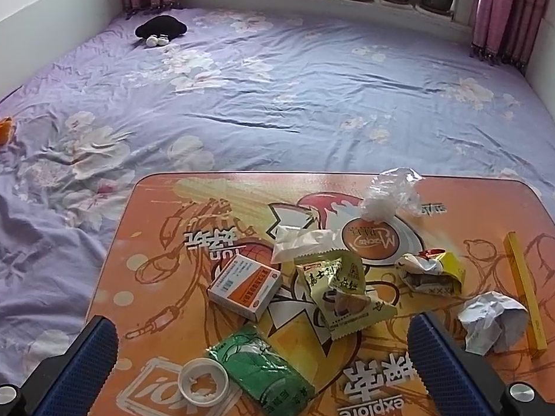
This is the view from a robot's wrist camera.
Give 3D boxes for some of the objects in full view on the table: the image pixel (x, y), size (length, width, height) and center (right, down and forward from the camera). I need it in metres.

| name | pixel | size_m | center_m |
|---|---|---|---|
| gold snack wrapper | [334, 280] | [0.080, 0.063, 0.045] | [0.056, 0.070, 0.304] |
| gold snack wrapper | [436, 271] | [0.069, 0.034, 0.033] | [0.149, 0.062, 0.323] |

